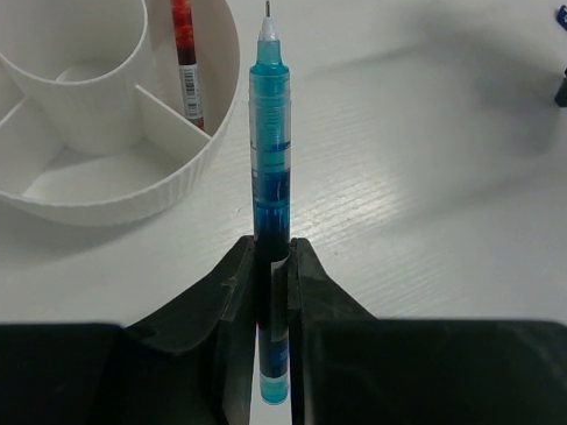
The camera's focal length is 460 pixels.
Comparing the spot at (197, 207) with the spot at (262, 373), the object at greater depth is the spot at (197, 207).
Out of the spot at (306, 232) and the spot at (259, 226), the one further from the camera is the spot at (306, 232).
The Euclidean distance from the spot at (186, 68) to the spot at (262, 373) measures 16.2 centimetres.
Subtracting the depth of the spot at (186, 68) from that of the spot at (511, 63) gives 13.8 centimetres.
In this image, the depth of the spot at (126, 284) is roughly 27.3 centimetres.
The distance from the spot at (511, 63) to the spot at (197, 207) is 28.9 centimetres.
